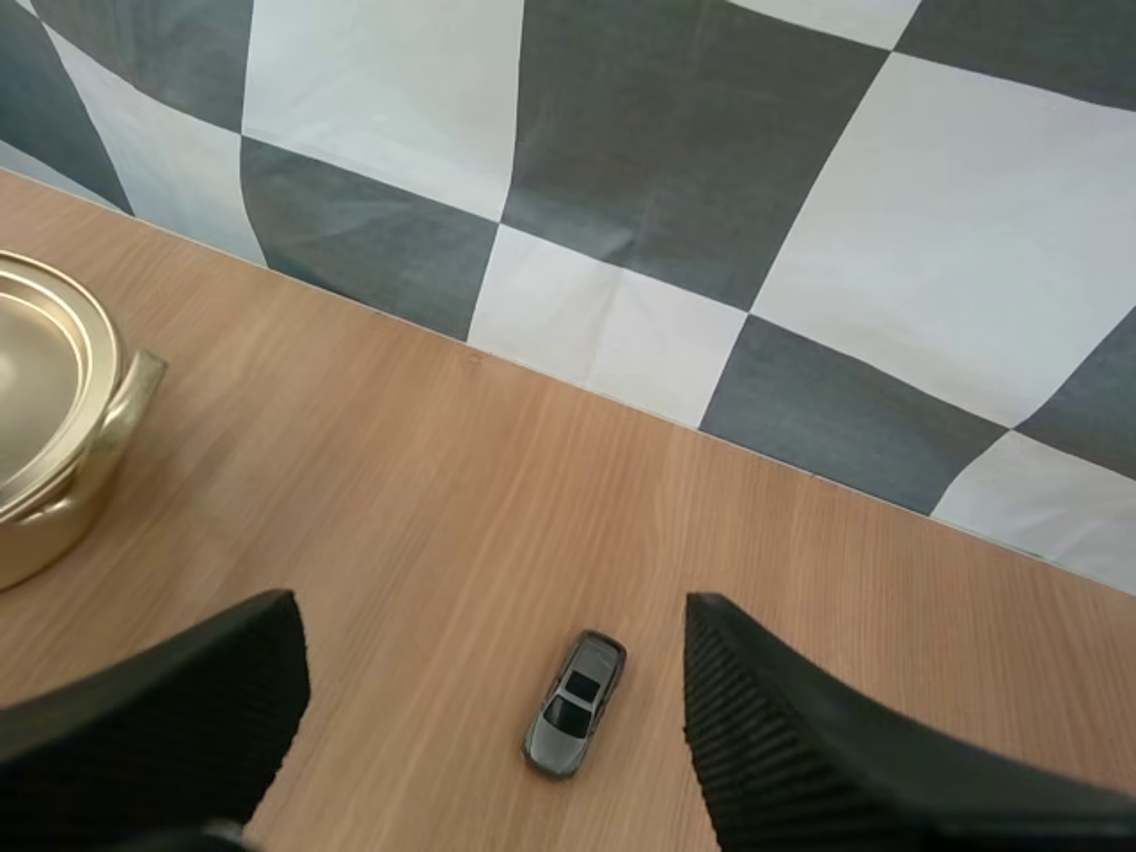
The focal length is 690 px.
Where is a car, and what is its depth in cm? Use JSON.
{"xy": [561, 732], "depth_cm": 29.1}
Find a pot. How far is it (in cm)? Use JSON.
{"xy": [73, 400], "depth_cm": 28.6}
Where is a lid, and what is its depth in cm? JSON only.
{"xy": [61, 359], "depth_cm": 29.6}
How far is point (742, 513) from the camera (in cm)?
40.2
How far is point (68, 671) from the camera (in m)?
0.281
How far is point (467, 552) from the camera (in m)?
0.350
